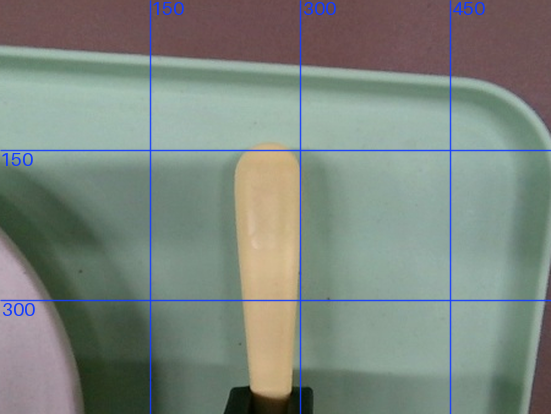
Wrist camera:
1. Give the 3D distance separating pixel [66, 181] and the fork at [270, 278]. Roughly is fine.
Approximately 86 mm.
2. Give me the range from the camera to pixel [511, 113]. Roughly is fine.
Approximately 153 mm.
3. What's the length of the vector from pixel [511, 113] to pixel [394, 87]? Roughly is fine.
Approximately 39 mm.
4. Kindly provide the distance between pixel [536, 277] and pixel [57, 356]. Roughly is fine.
Approximately 171 mm.
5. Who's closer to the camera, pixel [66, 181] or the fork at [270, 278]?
The fork at [270, 278].
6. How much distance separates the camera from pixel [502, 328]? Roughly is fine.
Approximately 160 mm.
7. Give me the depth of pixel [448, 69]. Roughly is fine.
Approximately 162 mm.
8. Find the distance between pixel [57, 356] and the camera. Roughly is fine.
Approximately 172 mm.
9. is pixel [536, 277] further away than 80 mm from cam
Yes.
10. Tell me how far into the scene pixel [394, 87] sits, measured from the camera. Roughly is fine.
Approximately 161 mm.
